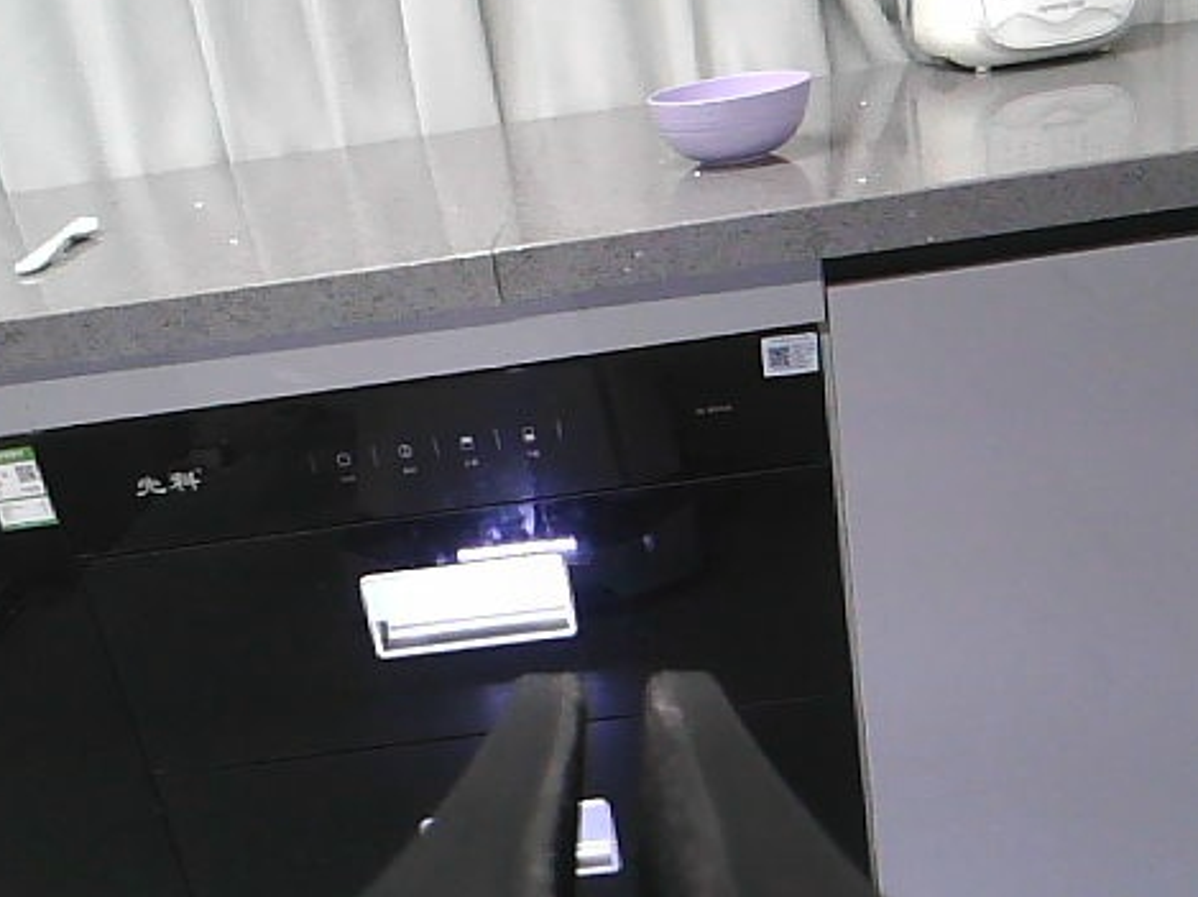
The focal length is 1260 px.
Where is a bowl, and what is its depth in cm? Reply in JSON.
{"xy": [734, 118], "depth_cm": 97.3}
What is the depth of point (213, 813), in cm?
108.3
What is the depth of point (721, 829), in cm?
8.9
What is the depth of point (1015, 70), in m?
1.247
